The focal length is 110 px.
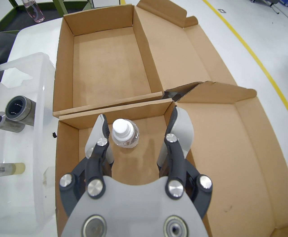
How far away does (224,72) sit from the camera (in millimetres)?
316

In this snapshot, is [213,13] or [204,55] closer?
[204,55]

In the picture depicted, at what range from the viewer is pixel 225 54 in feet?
3.850

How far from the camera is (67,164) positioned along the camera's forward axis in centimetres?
18.9

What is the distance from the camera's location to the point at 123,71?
300 mm

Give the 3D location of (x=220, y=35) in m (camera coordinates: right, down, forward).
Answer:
(1.033, -1.025, 1.293)

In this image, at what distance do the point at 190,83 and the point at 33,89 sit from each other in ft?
1.262

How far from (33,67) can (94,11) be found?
242mm

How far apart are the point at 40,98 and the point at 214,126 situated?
0.322 metres

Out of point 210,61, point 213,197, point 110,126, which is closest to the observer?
point 213,197

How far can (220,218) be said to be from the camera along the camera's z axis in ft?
0.477

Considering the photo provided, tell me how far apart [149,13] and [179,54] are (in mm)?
178

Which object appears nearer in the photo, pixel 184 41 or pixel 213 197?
pixel 213 197

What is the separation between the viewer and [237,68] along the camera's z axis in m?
1.110

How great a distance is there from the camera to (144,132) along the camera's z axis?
0.246 metres

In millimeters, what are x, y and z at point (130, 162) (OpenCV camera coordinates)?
(-22, 102, 225)

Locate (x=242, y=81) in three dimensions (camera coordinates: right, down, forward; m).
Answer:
(1.075, -0.346, 1.053)

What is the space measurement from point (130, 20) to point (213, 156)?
0.449 meters

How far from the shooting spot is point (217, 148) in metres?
0.192

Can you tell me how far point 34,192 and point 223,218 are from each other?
27.4 centimetres

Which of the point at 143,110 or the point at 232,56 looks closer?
the point at 143,110

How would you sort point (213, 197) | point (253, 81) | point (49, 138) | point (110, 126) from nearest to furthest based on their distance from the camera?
1. point (213, 197)
2. point (49, 138)
3. point (110, 126)
4. point (253, 81)

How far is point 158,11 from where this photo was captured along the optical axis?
1.077ft
